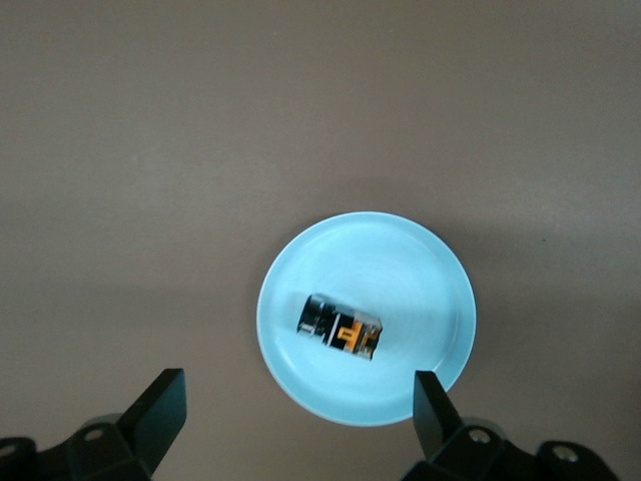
[INFO] the light-blue plate at (x=377, y=263) in-plane fingertip correction: Right 0.057 m and up 0.031 m
[INFO] the light-blue plate at (x=377, y=263) offset from the jaw tips along pointing direction: 0.180 m
